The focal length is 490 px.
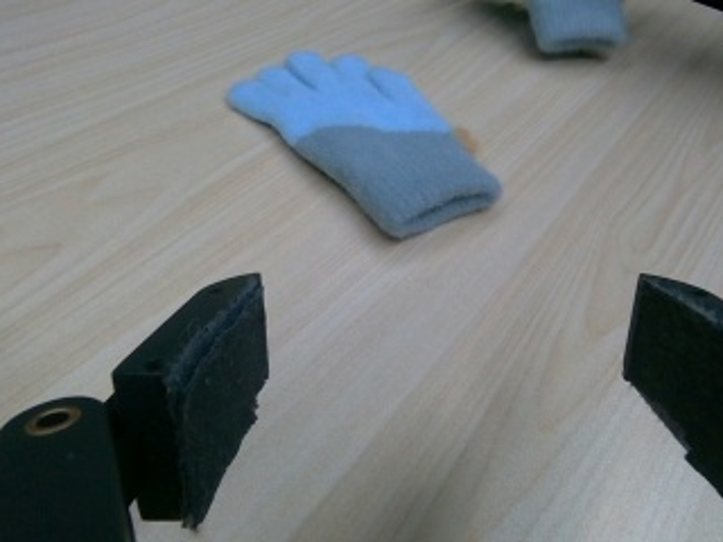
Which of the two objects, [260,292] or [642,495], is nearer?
[260,292]

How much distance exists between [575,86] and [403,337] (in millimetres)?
199

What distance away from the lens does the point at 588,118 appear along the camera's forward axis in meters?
0.25

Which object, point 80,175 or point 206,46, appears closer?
point 80,175

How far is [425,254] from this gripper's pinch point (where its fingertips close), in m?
0.08

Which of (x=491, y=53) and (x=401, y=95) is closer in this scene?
(x=401, y=95)

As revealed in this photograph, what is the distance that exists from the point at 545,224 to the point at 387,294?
0.08m

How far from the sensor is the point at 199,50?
0.884 ft

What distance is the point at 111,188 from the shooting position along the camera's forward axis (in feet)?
0.66

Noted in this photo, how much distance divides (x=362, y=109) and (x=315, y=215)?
62 millimetres

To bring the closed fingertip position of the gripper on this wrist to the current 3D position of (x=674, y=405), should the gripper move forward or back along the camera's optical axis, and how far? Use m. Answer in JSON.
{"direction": "back", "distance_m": 0.033}

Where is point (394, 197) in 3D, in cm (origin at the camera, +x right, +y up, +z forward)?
(1.2, 2.7, 18.1)

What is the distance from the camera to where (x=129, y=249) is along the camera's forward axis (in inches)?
7.13

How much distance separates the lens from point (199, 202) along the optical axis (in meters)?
0.20

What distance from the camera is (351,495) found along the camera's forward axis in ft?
0.43

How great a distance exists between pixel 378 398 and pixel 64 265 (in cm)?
11.7

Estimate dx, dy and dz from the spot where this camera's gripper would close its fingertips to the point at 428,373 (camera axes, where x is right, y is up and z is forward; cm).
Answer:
(0.1, -2.6, 4.3)

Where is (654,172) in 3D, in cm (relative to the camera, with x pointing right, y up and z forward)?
(14.1, 4.8, 22.4)

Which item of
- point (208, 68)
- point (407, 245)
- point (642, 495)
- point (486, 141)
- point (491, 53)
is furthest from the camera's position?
point (491, 53)

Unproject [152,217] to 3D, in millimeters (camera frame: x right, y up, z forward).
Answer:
(-78, 20, 191)

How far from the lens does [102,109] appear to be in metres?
0.23

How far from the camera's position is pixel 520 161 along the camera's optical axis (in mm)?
224

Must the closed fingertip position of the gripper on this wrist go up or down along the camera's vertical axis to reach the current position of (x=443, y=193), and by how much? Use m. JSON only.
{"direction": "up", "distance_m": 0.036}

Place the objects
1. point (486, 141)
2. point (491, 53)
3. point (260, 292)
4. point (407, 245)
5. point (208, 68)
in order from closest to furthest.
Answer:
point (260, 292)
point (407, 245)
point (486, 141)
point (208, 68)
point (491, 53)

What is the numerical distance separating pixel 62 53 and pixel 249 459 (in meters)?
0.24

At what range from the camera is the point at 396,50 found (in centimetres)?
28.3

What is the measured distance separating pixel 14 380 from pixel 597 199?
22.3cm
